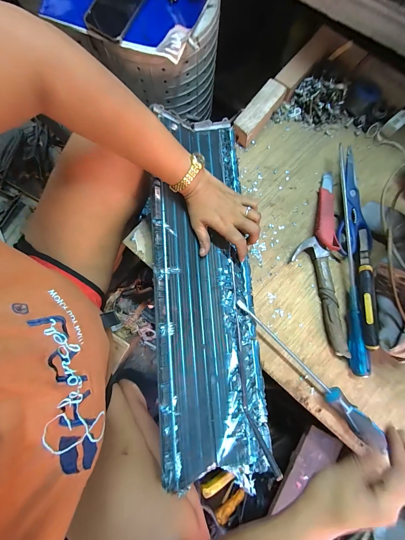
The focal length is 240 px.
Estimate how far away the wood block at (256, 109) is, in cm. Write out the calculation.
Edge pixels: (285, 86), (237, 142)
Real span across the view ≈ 14.3 cm
Span in the image = sqrt((285 - 237)^2 + (142 - 86)^2) = 74 px
Depth = focal length * real span / span in the image = 240 * 14.3 / 74 = 46.4 cm
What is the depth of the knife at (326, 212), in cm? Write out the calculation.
Edge pixels: (323, 174), (332, 252)
Real span across the view ≈ 14.1 cm
Span in the image = sqrt((332 - 323)^2 + (252 - 174)^2) = 79 px
Depth = focal length * real span / span in the image = 240 * 14.1 / 79 = 42.8 cm
